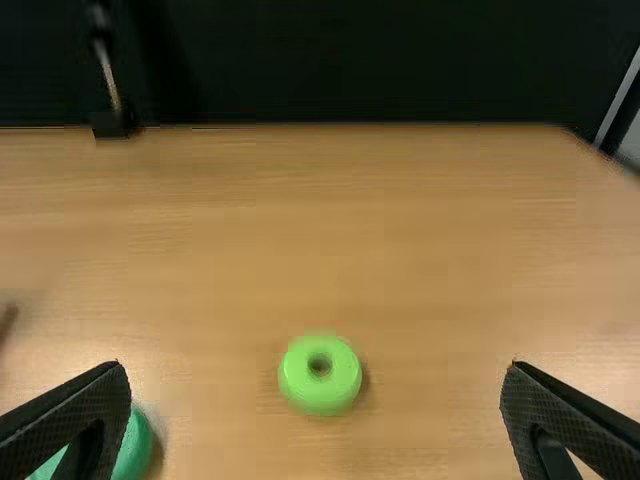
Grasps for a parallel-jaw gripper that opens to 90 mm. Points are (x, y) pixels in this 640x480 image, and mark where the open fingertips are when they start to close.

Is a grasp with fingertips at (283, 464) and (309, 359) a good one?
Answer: No

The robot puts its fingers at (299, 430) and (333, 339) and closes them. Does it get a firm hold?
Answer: Yes

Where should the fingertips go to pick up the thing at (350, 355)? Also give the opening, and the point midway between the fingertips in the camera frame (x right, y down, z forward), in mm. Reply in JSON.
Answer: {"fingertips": [[263, 376], [375, 385]], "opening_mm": 74, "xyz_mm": [4, 92, 256]}

